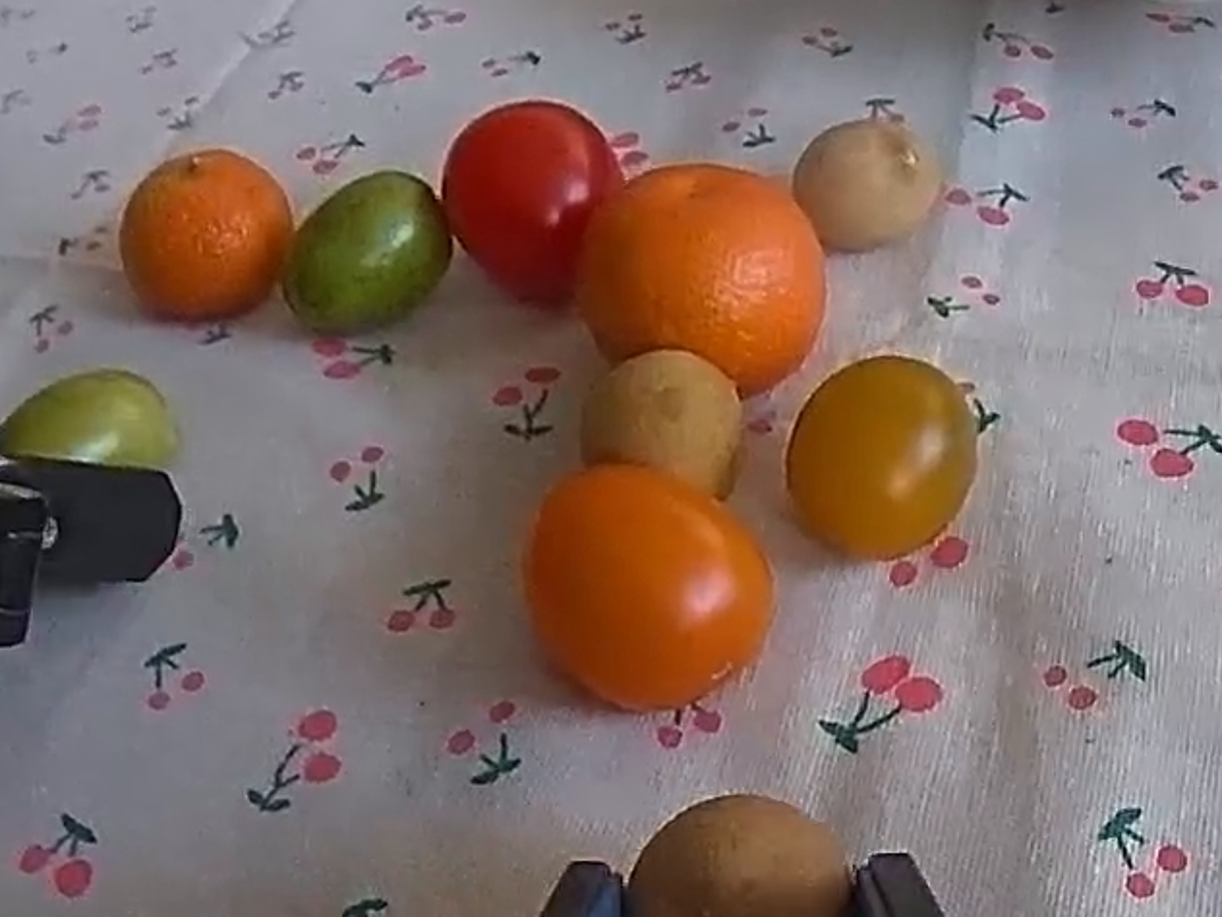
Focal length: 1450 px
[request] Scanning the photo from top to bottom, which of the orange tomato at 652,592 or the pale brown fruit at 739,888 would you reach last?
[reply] the pale brown fruit
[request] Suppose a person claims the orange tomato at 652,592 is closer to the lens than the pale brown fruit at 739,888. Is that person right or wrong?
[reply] wrong
